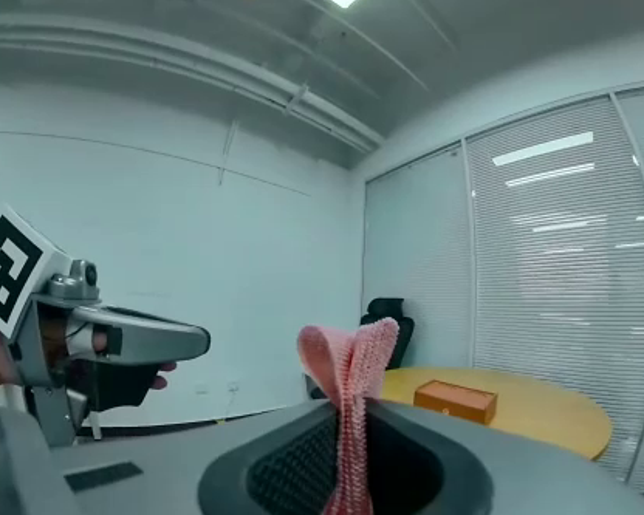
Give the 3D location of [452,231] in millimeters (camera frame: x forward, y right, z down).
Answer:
(1604, 979, -221)

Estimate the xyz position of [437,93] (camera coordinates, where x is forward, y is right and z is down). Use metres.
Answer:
(1.901, 1.050, -1.640)

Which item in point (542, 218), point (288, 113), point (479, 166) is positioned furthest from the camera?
point (288, 113)

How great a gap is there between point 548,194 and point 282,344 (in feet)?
7.817

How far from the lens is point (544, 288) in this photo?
0.988 m

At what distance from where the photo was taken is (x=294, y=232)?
91.60 inches

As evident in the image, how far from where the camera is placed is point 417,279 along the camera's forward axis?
1811 millimetres

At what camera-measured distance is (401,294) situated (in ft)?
6.293

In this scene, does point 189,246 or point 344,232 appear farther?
point 344,232

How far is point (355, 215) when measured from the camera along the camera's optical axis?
2607 mm

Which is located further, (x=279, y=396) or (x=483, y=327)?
(x=279, y=396)

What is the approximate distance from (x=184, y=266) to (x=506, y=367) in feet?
7.991

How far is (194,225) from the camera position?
6.218ft

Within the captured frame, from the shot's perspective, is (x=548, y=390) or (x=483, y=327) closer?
(x=548, y=390)

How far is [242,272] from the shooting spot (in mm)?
2022

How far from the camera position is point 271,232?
2211mm

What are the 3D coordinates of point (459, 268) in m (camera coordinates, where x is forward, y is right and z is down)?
(1.509, 0.984, 0.061)

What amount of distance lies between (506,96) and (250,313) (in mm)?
2769

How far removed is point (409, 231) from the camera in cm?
196.7

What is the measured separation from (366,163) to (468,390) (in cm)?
252.9

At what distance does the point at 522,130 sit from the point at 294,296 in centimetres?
232.2

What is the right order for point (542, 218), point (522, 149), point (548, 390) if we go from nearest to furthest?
point (548, 390), point (542, 218), point (522, 149)

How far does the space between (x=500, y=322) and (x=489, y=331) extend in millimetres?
96
